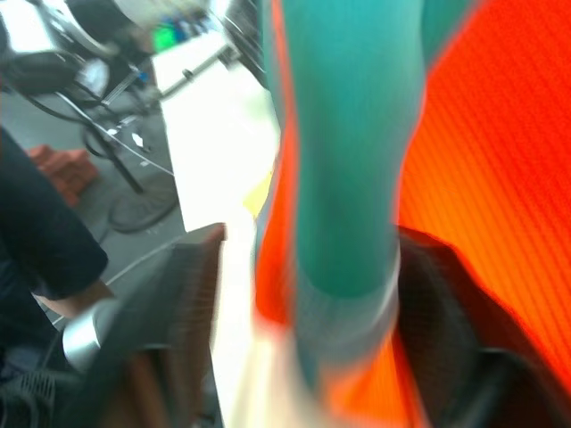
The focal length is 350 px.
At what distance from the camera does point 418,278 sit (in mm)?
66

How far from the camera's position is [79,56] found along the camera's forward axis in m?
0.296

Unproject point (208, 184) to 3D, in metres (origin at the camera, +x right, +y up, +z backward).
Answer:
(-0.071, 0.029, -0.345)

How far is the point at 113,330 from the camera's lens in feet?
0.203

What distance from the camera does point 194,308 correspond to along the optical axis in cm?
6.7

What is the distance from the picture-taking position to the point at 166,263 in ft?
0.246

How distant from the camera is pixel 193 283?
69mm

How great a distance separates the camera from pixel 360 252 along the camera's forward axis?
0.064m

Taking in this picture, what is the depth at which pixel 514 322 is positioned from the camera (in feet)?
0.202

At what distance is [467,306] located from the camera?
2.43 inches
